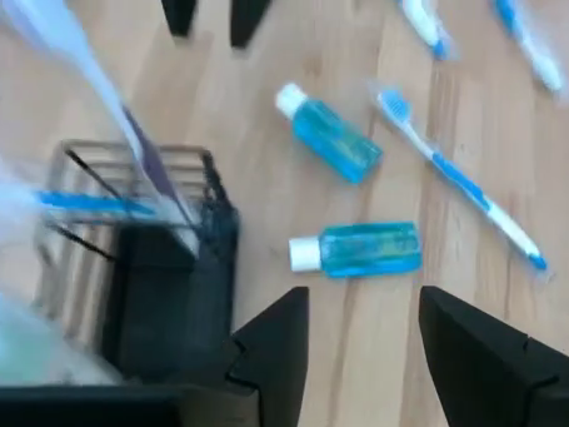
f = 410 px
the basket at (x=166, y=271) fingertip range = 204 mm
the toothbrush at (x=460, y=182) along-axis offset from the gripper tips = 208 mm
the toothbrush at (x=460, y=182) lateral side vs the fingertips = right
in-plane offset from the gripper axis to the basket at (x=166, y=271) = 119 mm left; 65 mm down
